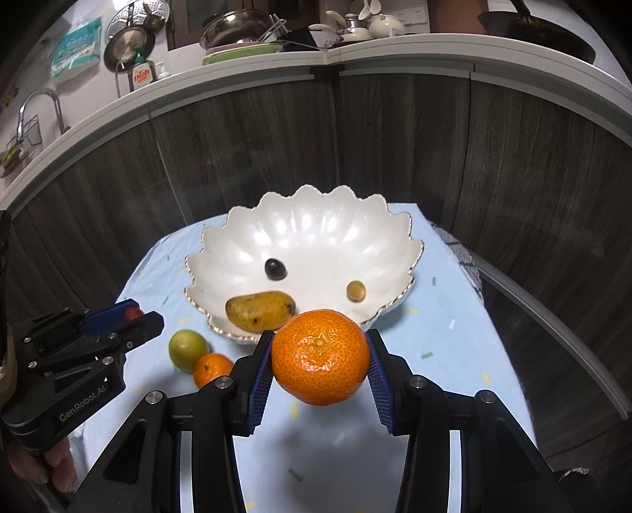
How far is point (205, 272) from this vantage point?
0.285 m

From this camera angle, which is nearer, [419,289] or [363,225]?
[419,289]

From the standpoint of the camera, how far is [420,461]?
1.63 inches

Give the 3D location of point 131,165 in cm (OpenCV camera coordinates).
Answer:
(-39.9, -22.5, 36.4)

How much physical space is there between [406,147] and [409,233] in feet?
0.828

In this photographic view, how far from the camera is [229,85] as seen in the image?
1.257 ft

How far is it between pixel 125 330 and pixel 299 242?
28.6 cm

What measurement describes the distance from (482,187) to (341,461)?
1.364ft

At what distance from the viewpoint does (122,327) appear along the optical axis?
0.371ft

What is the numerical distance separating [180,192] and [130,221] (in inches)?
5.56

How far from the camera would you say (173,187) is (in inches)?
17.79

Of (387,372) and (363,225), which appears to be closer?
(387,372)

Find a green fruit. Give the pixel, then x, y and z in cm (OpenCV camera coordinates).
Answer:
(188, 350), at (-13.5, 8.1, 21.6)

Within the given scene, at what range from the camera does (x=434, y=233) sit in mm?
354

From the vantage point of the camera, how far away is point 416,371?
209 mm

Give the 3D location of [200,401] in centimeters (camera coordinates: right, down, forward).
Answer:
(-3.7, 4.0, 6.1)

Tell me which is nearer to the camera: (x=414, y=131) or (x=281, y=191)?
(x=414, y=131)

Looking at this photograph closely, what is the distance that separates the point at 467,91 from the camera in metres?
0.242
